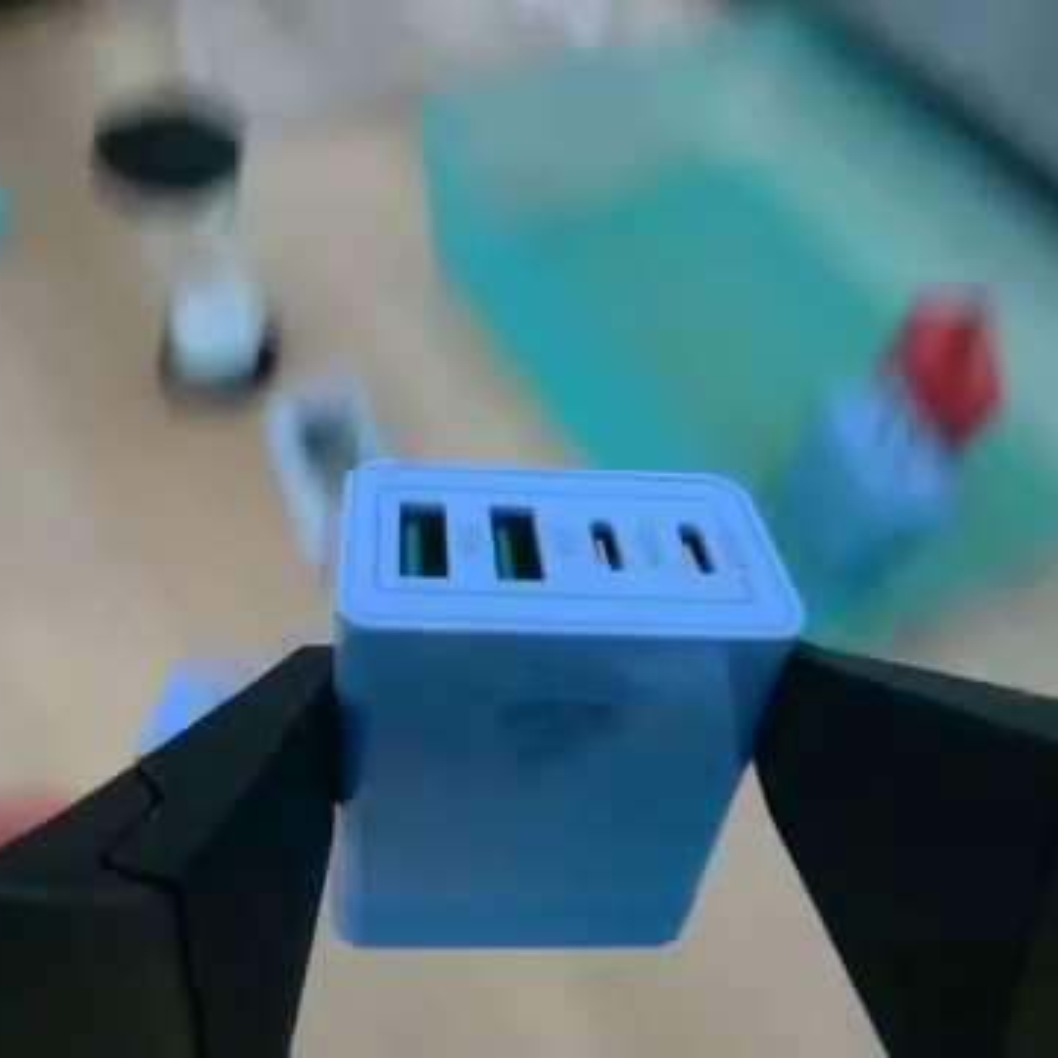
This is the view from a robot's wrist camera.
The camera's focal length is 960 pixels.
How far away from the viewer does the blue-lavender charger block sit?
9.0 centimeters from the camera.

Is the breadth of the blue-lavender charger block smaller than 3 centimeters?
no

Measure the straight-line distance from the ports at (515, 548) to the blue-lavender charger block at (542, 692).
Approximately 1.5 centimeters.

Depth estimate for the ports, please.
9.6 centimeters, roughly.

